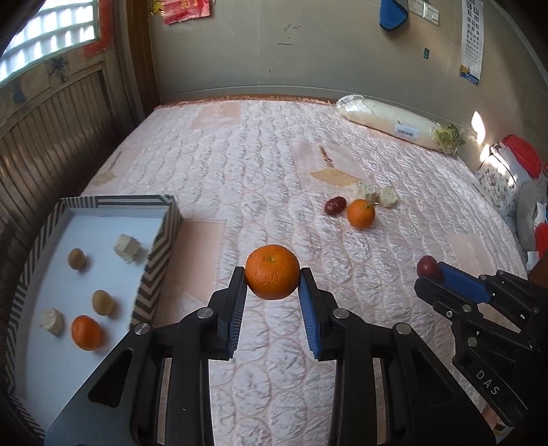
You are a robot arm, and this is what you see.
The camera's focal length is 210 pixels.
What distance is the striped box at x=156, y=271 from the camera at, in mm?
approximately 164 mm
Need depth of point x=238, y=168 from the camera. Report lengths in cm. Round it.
approximately 29 cm
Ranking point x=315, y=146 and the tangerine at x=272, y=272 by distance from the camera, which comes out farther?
point x=315, y=146
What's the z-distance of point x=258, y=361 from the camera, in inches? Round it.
approximately 5 in
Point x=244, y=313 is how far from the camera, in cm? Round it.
approximately 17 cm
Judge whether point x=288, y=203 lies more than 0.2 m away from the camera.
yes
